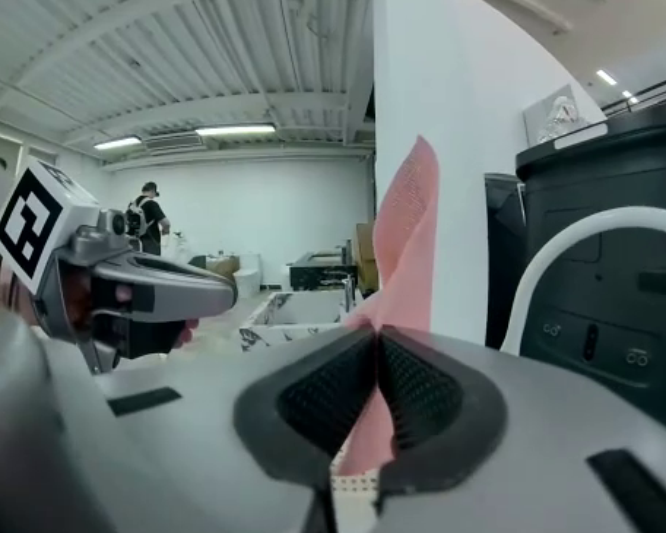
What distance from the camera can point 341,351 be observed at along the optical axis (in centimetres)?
8.9

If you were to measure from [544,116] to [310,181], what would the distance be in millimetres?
3641

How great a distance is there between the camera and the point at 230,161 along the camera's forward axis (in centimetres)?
389.8

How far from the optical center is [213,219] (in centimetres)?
403.8

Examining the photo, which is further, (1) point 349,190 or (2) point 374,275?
(1) point 349,190

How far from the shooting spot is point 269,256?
4.128 m

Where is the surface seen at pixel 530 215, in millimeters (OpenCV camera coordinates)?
(549, -122, 452)

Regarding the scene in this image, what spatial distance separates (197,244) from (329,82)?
3666 millimetres

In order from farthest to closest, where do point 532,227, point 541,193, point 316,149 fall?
point 316,149 → point 532,227 → point 541,193

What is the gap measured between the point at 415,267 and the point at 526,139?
7.161 ft

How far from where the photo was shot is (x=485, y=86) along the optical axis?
1139mm

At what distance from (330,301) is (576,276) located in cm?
101.1

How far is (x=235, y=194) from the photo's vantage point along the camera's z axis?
3.980 m

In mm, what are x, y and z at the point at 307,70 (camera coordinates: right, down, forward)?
(-402, -2164, 1931)

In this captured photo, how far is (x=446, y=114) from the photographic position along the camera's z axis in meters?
0.396

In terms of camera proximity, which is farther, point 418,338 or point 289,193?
point 289,193

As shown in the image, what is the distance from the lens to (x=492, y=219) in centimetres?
71.9

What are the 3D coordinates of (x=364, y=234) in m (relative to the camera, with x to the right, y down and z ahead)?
(0.219, -0.225, 1.545)

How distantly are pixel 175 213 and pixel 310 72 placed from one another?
12.067 feet

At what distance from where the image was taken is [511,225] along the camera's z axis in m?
0.718

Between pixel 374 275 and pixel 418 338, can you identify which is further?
pixel 374 275

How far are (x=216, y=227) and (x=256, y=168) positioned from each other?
4.339ft

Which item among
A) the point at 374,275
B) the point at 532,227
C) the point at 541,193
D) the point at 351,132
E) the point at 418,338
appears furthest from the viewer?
the point at 351,132
